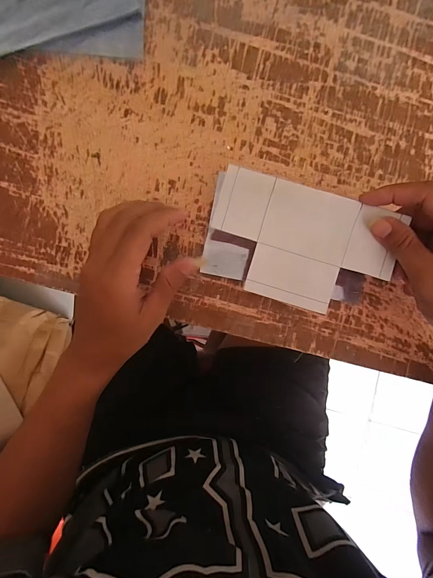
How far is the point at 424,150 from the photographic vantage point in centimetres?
34.0

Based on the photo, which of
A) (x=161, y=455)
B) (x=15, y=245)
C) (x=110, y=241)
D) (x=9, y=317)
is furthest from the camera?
(x=9, y=317)

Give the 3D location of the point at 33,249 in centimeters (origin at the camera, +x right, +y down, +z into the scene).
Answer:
(-18.3, -3.8, 31.9)

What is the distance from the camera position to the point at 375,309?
325mm

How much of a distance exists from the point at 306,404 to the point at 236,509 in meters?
0.226

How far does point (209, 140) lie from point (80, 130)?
0.130 metres

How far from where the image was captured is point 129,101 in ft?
1.088

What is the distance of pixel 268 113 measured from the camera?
1.106ft

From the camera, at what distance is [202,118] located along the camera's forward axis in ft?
1.096

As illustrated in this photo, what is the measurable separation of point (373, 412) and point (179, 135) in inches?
47.05

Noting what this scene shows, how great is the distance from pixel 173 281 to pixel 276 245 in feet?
0.329

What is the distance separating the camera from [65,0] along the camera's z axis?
0.332m

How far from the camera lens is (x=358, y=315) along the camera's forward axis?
1.063ft

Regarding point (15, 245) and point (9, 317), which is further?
point (9, 317)

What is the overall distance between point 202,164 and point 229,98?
0.248 feet

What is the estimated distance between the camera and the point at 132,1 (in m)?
0.328

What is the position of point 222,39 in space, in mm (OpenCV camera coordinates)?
(7, -259, 341)

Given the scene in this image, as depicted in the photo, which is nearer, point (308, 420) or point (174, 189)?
point (174, 189)

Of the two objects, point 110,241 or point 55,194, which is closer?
point 110,241

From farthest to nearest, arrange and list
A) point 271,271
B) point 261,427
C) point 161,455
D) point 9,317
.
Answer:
point 9,317 > point 261,427 > point 161,455 > point 271,271

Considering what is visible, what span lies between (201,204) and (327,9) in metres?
0.254

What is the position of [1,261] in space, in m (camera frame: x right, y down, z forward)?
(-0.214, -0.026, 0.317)

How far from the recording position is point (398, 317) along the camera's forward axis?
0.325m
